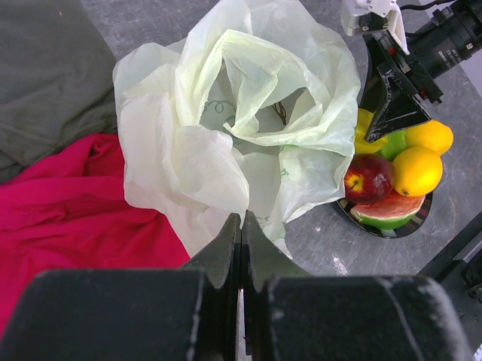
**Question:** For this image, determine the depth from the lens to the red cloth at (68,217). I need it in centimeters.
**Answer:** Approximately 30.0 cm.

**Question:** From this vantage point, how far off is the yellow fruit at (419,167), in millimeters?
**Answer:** Close to 413 mm.

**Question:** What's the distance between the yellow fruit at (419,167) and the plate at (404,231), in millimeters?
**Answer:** Roughly 105 mm in a straight line.

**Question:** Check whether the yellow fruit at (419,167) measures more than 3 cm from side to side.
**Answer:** yes

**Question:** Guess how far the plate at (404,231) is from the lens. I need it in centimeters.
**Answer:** 45.4 cm.

